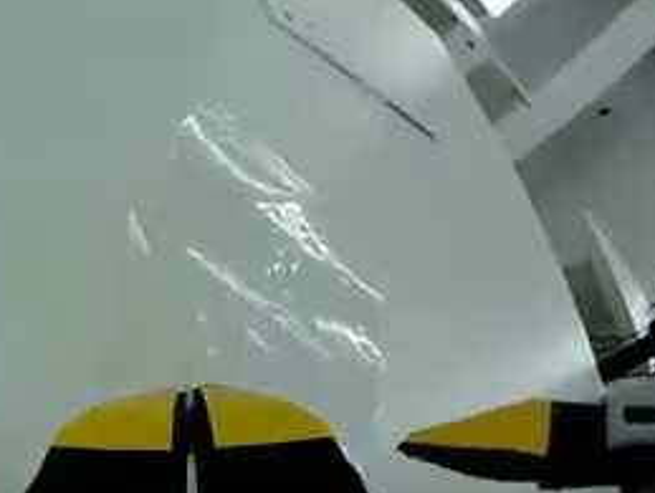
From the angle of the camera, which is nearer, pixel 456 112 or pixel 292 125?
pixel 292 125

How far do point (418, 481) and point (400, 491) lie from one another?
0.02 metres

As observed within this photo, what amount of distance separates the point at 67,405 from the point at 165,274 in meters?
0.08

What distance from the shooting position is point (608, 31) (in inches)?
146.10

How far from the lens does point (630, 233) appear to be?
4422 millimetres

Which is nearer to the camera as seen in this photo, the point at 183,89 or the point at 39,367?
the point at 39,367

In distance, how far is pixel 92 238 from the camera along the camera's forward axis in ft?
0.64

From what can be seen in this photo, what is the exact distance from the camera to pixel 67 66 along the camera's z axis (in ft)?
0.73

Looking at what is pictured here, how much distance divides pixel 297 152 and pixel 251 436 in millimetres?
290

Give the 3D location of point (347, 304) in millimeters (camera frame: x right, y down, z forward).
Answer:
(13, 34, 318)

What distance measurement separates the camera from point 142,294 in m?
0.20

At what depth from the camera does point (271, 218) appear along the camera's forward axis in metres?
0.30

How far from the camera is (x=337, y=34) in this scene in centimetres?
59.7

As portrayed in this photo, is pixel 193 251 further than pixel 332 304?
No

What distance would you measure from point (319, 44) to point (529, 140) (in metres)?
4.38

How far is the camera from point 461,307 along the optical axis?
18.17 inches

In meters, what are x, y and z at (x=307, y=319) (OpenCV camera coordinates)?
(-0.010, 0.038, 0.280)
